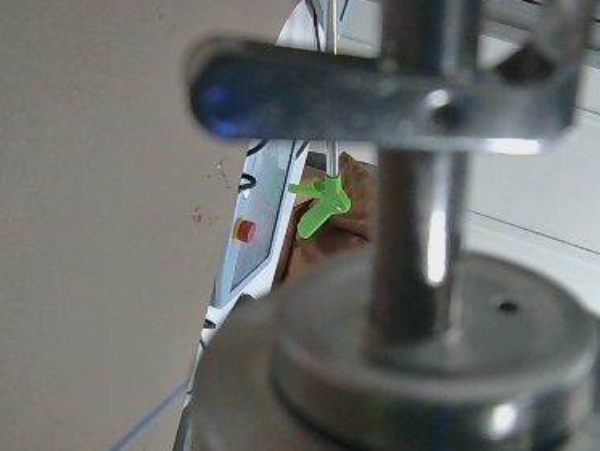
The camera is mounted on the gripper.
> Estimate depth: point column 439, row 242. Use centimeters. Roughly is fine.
roughly 12 cm
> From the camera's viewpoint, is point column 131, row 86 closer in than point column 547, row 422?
no
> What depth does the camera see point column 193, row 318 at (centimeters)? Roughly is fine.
roughly 66 cm
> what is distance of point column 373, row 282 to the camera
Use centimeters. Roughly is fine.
roughly 13 cm
